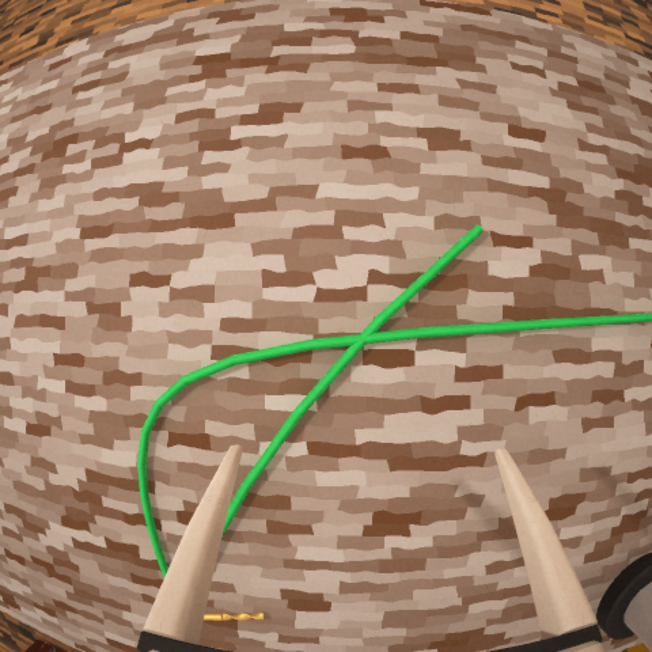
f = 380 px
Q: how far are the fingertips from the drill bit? 21.2 cm.
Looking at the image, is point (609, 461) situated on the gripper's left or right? Right.
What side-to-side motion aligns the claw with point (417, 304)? Right 3.3 cm.
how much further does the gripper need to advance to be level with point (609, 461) 5.8 cm.
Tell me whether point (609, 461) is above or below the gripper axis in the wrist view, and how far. Down 9.2 cm.
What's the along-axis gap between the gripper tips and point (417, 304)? 11.5 cm.
